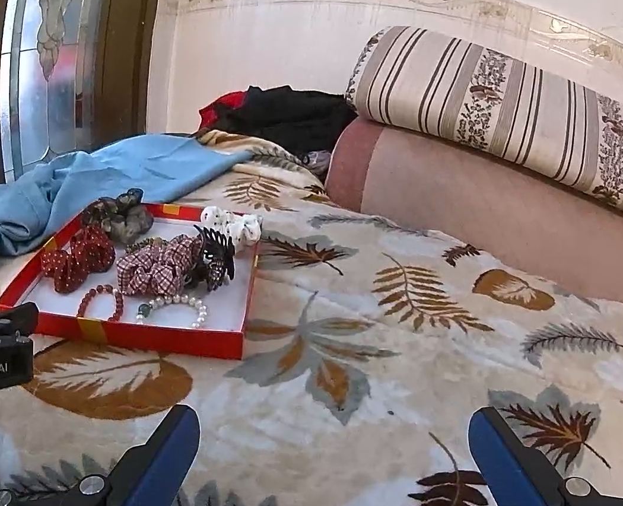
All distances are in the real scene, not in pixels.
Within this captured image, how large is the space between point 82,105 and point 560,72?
1.409 m

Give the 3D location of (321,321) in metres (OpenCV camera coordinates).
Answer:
(0.010, 0.069, 0.367)

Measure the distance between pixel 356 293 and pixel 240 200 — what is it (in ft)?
1.026

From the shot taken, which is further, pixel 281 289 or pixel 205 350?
pixel 281 289

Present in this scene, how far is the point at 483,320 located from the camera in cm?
40.4

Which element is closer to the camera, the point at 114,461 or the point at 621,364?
the point at 114,461

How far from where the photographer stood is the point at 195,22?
43.33 inches

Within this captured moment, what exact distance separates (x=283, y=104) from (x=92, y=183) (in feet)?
1.699

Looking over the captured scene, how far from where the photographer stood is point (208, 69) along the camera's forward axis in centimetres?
114.9

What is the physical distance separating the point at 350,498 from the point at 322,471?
0.091 feet

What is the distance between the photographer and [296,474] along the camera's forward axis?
0.209 metres

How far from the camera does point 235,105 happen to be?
3.289 ft

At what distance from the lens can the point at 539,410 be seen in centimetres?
28.3

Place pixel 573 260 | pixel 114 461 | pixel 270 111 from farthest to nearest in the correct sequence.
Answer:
pixel 270 111, pixel 573 260, pixel 114 461

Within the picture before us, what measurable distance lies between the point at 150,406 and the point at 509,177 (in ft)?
2.190

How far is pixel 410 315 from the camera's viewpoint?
1.315 ft

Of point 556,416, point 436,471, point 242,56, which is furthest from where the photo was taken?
point 242,56

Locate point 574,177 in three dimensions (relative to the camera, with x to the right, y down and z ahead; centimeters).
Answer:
(45.3, -15.2, 51.2)

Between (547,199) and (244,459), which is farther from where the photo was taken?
(547,199)

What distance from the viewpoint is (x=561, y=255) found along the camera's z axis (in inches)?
22.61

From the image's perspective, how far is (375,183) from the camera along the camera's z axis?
71.4 centimetres

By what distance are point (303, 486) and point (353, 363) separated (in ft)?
0.451

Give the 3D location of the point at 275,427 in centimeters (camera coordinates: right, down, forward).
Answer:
(-2.8, 12.6, 24.3)
